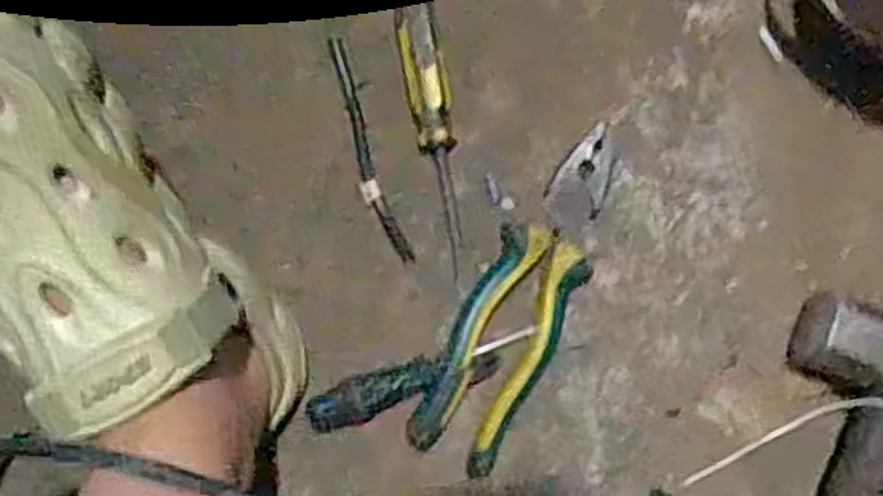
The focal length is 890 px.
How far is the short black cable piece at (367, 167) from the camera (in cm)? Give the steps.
Opposite edges: (328, 36), (404, 262)
Real size parallel to the image plane ≈ 13.1 cm
Size in pixels = sqrt((404 - 328)^2 + (262 - 36)^2) = 238 px
Depth = focal length * real size / size in pixels = 890 * 13.1 / 238 = 49.0 cm
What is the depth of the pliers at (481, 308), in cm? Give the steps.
Opposite edges: (595, 125), (436, 440)
Real size parallel to the image plane ≈ 18.8 cm
Size in pixels = sqrt((595 - 436)^2 + (440 - 125)^2) = 353 px
Depth = focal length * real size / size in pixels = 890 * 18.8 / 353 = 47.4 cm
